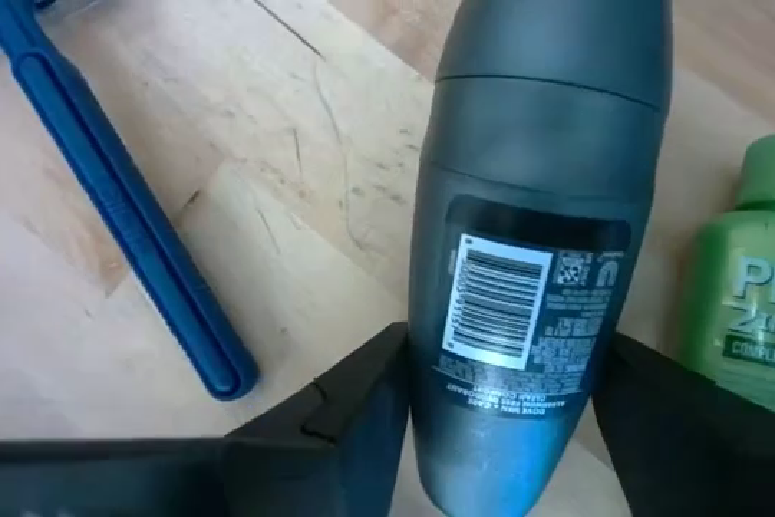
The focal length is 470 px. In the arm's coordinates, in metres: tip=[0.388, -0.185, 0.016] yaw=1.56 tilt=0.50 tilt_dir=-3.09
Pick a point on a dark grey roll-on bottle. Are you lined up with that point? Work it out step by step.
Dark grey roll-on bottle: at (533, 273)
Going straight down, the gripper lands at: (500, 344)
Offset right in the image ≈ 0.004 m
Offset up in the image ≈ 0.012 m
Image right, in the arm's axes = (cos(yaw), sin(yaw)) = (cos(1.56), sin(1.56)) = (0.011, 1.000)
Image up, in the arm's axes = (-sin(yaw), cos(yaw)) = (-1.000, 0.011)
Move = offset right · image right + offset up · image up = 0.004 · (0.011, 1.000) + 0.012 · (-1.000, 0.011) = (-0.012, 0.004) m
Goal = tip + move = (0.388, -0.185) + (-0.012, 0.004) = (0.376, -0.181) m
Distance to move = √((-0.012)² + 0.004²) = 0.013 m
Lined up (within 0.02 m)? 0.013 < 0.02, so yes
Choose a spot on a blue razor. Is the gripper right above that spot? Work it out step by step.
Blue razor: at (131, 216)
Going straight down, the gripper lands at: (500, 344)
Offset right in the image ≈ -0.080 m
Offset up in the image ≈ 0.027 m
Image right, in the arm's axes = (cos(yaw), sin(yaw)) = (cos(1.56), sin(1.56)) = (0.011, 1.000)
Image up, in the arm's axes = (-sin(yaw), cos(yaw)) = (-1.000, 0.011)
Move = offset right · image right + offset up · image up = -0.080 · (0.011, 1.000) + 0.027 · (-1.000, 0.011) = (-0.028, -0.080) m
Goal = tip + move = (0.388, -0.185) + (-0.028, -0.080) = (0.360, -0.265) m
Distance to move = √((-0.028)² + (-0.080)²) = 0.085 m
Lined up (within 0.02 m)? 0.085 ≥ 0.02, so no
